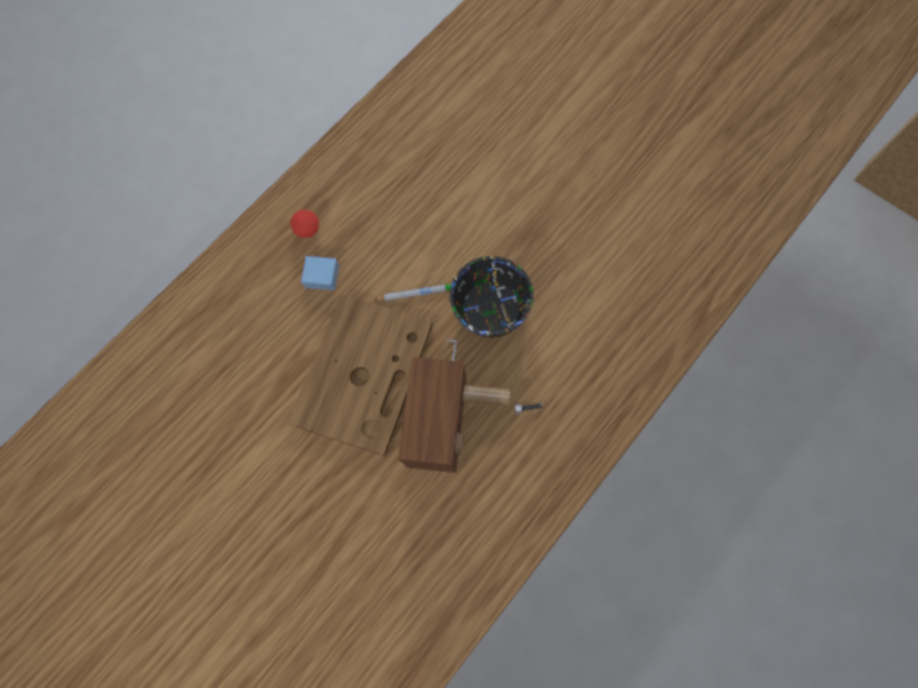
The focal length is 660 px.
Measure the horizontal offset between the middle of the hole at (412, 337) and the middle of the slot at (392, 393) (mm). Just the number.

85

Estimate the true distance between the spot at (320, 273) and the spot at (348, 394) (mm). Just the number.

187

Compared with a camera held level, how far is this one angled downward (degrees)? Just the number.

73

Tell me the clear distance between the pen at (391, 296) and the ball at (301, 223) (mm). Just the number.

139

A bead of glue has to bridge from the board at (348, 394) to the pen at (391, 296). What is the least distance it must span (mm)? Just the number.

10

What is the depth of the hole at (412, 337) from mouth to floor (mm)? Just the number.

13

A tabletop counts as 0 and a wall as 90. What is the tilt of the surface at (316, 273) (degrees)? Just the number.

0

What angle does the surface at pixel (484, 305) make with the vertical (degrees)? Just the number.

90

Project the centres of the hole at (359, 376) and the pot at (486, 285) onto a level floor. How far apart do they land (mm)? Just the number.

215

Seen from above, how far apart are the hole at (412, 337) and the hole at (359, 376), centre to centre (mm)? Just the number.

93

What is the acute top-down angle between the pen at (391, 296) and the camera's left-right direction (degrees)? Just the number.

9

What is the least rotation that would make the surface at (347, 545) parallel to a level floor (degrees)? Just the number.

0

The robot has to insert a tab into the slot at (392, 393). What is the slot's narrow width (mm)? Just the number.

17

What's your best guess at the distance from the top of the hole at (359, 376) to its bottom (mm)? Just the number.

15

